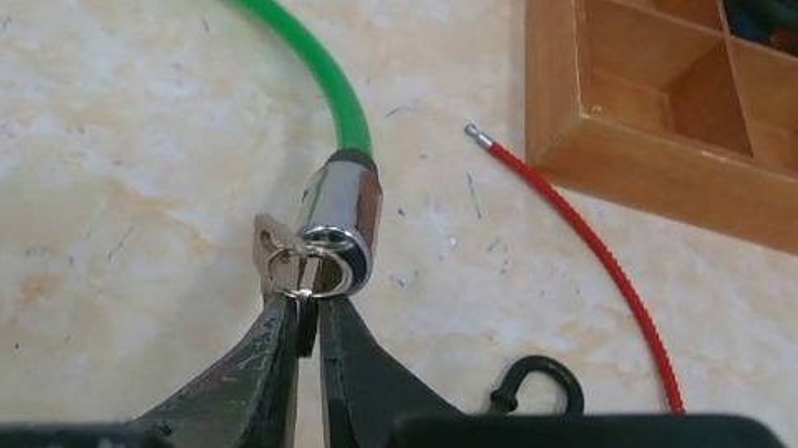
the wooden tray at x=619, y=98 left or right of hand: Right.
finger-to-silver lock barrel at x=339, y=214 gap: 2.2cm.
forward distance from the jaw tips along the gripper's pointing direction to the wooden tray at x=619, y=98: 19.8cm.
